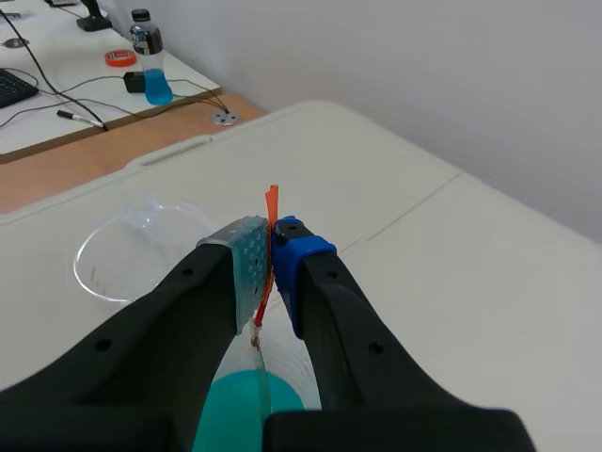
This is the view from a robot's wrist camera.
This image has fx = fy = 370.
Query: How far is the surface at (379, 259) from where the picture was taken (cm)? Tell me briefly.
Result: About 39.2 centimetres from the camera.
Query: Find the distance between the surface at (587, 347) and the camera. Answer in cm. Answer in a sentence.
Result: I'd say 33.8 centimetres.
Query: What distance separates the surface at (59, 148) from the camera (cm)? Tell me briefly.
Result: 83.3 centimetres from the camera.
